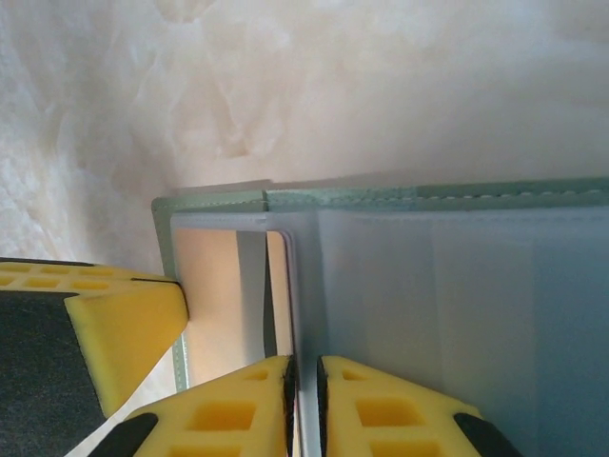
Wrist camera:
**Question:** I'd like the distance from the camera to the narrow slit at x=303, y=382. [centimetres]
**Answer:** 9.8

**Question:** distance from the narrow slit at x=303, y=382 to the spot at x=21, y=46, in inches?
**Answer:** 8.7

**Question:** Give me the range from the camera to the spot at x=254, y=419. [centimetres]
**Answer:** 6.3

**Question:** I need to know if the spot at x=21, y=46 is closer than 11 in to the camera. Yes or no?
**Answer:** yes

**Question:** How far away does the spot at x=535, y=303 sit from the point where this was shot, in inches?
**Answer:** 2.4

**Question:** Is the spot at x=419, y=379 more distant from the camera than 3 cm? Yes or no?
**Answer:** yes

